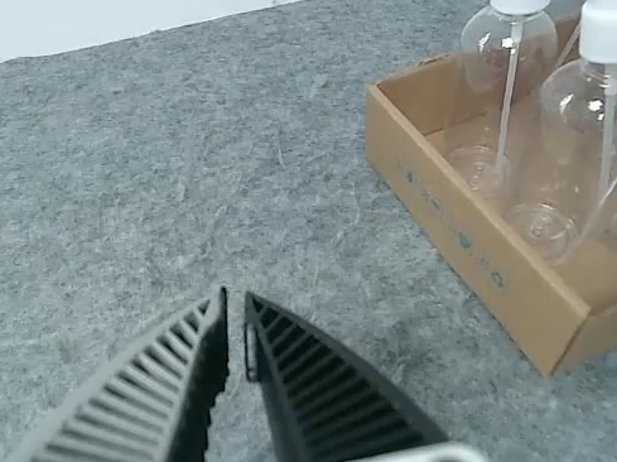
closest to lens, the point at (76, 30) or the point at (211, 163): the point at (211, 163)
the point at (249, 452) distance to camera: 233 millimeters
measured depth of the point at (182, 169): 365 millimeters
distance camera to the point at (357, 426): 87 millimeters
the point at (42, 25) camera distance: 484 millimeters
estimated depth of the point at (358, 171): 353 millimeters
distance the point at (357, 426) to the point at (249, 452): 160 millimeters
